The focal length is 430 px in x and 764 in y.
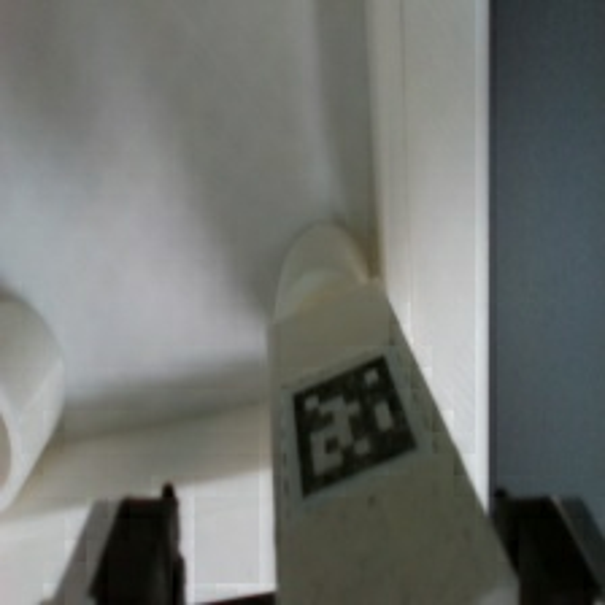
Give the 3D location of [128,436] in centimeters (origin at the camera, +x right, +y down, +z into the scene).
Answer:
(-6.6, 2.9, 15.8)

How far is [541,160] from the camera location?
0.14 metres

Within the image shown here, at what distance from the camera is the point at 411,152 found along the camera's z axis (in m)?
0.11

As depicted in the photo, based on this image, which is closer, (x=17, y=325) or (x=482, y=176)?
(x=482, y=176)

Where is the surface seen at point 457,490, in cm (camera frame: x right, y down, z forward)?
(2.4, 1.7, 6.8)

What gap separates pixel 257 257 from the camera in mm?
143

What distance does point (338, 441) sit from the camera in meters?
0.08

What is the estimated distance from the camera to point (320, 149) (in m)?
0.13

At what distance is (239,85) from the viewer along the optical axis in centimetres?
13.2

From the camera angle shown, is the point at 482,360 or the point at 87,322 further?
the point at 87,322

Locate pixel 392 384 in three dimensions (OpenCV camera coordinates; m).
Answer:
(0.017, 0.010, 0.086)

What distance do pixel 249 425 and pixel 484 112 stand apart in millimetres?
92

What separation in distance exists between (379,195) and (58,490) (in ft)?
0.40

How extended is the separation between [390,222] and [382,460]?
0.155 ft

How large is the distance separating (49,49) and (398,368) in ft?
0.39

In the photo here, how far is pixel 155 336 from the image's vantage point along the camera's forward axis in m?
0.15

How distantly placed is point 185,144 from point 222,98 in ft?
0.05

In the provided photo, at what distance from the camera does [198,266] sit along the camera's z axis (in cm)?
14.5

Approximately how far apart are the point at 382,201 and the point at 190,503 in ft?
0.27

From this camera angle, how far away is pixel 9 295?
0.15 metres

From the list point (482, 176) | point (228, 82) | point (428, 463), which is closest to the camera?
point (428, 463)

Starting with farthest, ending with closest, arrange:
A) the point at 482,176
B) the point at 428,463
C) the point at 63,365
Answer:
the point at 63,365
the point at 482,176
the point at 428,463

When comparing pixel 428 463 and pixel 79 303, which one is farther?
pixel 79 303
